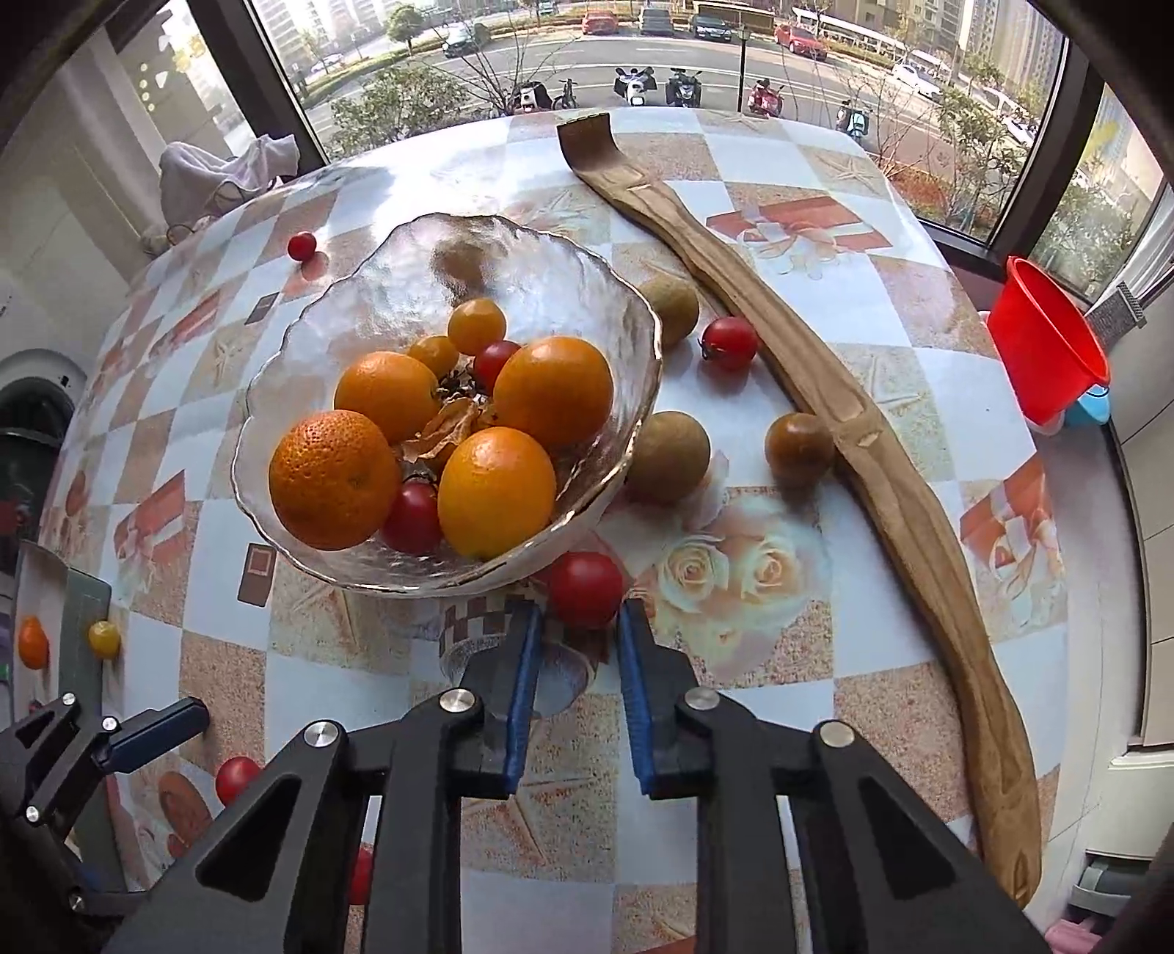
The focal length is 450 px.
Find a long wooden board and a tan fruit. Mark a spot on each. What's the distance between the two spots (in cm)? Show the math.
Long wooden board: at (907, 514), depth ~ 11.5 cm
Tan fruit: at (670, 461), depth ~ 12.4 cm
Difference across the image ~ 8.1 cm
Depth difference = 12.4 - 11.5 = 0.9 cm
Total distance = sqrt(difference across the image**2 + depth difference**2) = sqrt(8.1**2 + 0.9**2) = 8.1 cm
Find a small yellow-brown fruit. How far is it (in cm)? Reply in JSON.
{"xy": [800, 448], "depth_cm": 12.2}
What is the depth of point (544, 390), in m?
0.120
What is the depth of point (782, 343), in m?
0.144
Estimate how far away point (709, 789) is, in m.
0.059
